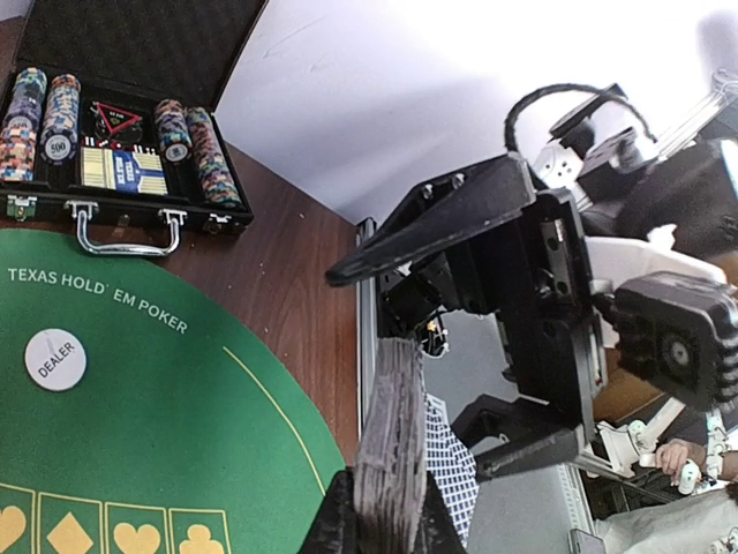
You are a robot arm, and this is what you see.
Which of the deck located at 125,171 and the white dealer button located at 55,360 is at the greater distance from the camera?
The deck.
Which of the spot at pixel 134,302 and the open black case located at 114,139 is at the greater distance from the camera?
The open black case located at 114,139.
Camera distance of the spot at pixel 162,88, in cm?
41 centimetres.
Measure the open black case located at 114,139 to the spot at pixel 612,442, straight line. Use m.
1.26 metres.
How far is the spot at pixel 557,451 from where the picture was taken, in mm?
153 millimetres.
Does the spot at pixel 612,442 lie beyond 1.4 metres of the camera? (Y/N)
N.
